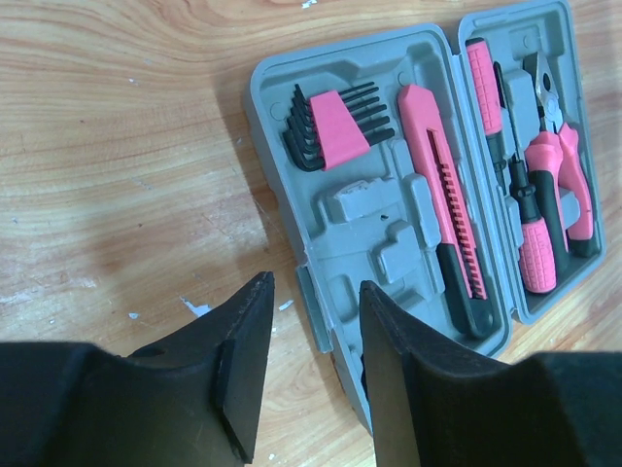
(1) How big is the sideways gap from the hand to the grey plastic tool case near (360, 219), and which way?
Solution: right: 2.2 centimeters
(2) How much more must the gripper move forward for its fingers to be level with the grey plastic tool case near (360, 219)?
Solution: approximately 5.3 centimeters
